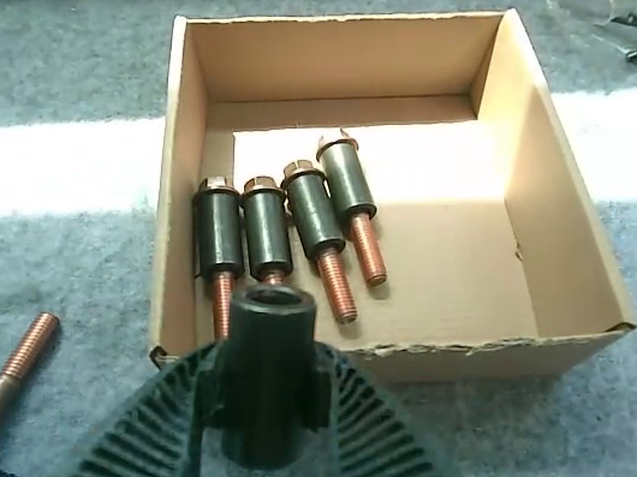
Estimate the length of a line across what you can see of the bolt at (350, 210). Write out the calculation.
Actual span ≈ 1.7 cm
Edge pixels: (337, 215), (374, 201)
Apparent span = √((374 - 337)² + (215 - 201)²) = 40 px
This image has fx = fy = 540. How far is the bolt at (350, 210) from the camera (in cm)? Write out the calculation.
Depth = focal length × actual span / apparent span = 540 × 1.7 / 40 = 22.9 cm
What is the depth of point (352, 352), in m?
0.166
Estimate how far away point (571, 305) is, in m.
0.198
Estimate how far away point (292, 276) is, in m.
0.230
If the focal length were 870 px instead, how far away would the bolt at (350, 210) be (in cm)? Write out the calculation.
Depth = focal length × actual span / apparent span = 870 × 1.7 / 40 = 37.0 cm
